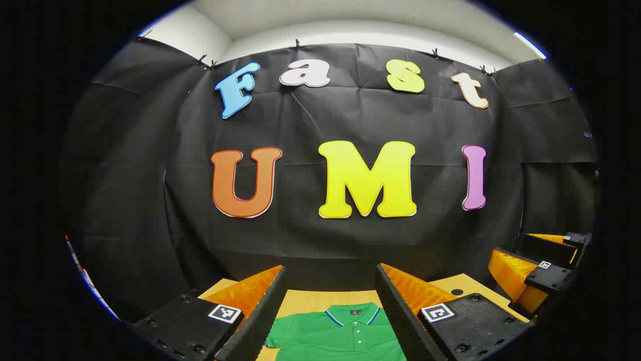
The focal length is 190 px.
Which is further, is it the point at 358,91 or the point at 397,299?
the point at 358,91

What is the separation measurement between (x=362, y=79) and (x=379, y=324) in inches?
37.28

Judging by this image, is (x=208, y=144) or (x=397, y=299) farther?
(x=208, y=144)

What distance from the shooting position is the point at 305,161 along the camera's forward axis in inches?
23.32

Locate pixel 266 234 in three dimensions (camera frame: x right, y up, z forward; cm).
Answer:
(-18.6, -20.1, 57.1)

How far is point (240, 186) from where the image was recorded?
59.9 centimetres

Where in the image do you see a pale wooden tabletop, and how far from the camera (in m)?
(468, 285), 0.411 m

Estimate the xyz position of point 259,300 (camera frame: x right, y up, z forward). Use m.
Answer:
(-0.038, -0.078, 0.081)

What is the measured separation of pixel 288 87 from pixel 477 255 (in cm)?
109.6

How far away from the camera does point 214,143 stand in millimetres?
628

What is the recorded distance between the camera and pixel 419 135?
0.569 m

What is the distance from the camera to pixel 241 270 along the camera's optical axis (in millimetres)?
566

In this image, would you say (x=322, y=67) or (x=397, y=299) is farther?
(x=322, y=67)

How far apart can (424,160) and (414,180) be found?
93mm

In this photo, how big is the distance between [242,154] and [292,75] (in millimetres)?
419

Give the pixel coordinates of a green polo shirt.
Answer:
(337,350)

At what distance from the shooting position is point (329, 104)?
0.608 meters

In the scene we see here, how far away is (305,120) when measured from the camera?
0.608 m

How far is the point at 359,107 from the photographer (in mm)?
600
